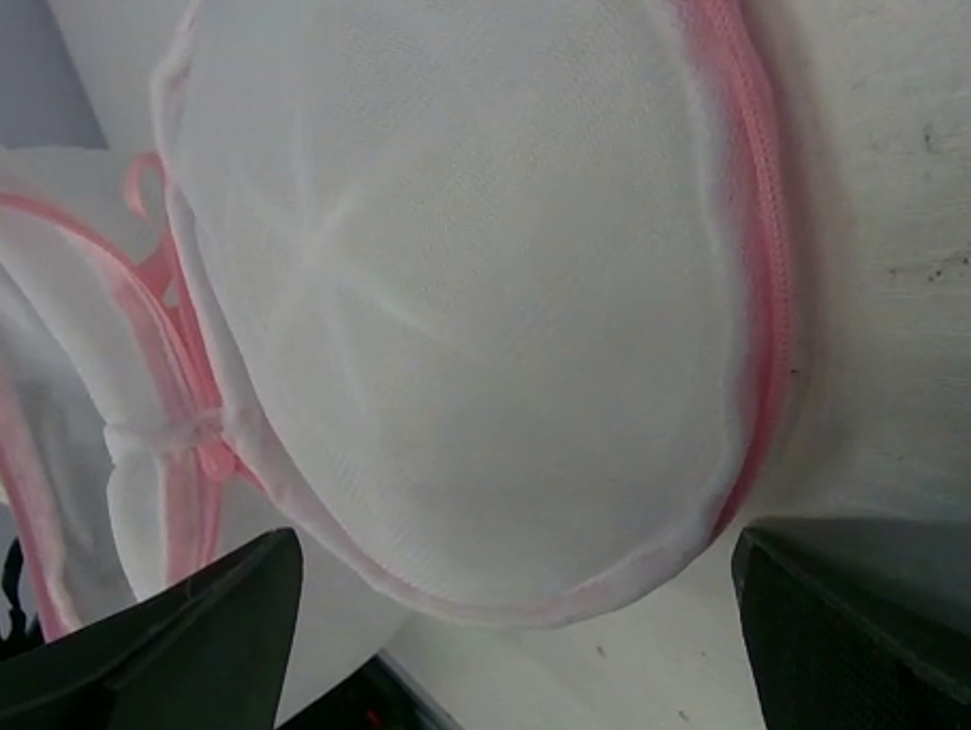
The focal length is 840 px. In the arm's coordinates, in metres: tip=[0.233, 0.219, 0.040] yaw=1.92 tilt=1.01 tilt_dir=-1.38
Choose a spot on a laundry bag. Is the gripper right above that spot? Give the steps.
Laundry bag: pixel (41, 268)
Going straight down, the gripper lands at: (661, 450)
Gap right in the picture: about -0.129 m
Gap up in the picture: about 0.002 m
Picture right, in the arm's axes = (cos(yaw), sin(yaw)) = (cos(1.92), sin(1.92)) = (-0.342, 0.940)
Picture up, in the arm's axes = (-sin(yaw), cos(yaw)) = (-0.940, -0.342)
Move = gap right * picture right + gap up * picture up = -0.129 * (-0.342, 0.940) + 0.002 * (-0.940, -0.342) = (0.042, -0.122) m
Goal = tip + move = (0.233, 0.219) + (0.042, -0.122) = (0.275, 0.097) m
Length of the move = sqrt(0.042^2 + (-0.122)^2) = 0.129 m
Lined up (within 0.02 m)? 0.129 >= 0.02, so no
